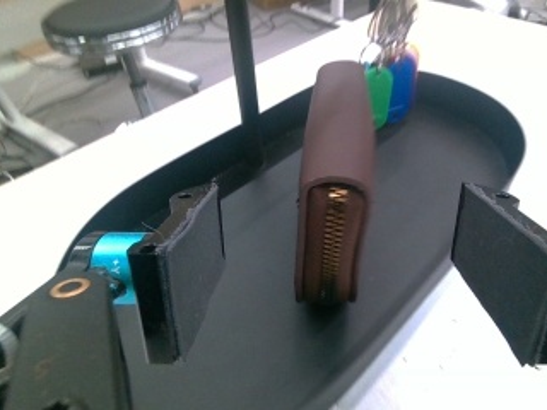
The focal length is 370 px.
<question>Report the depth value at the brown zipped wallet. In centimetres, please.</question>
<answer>11.8 centimeters.</answer>
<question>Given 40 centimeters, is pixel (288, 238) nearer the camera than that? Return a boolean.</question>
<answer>True</answer>
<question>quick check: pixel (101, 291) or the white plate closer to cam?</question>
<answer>Not in view.</answer>
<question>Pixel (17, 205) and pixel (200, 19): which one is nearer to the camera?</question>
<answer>Pixel (17, 205).</answer>
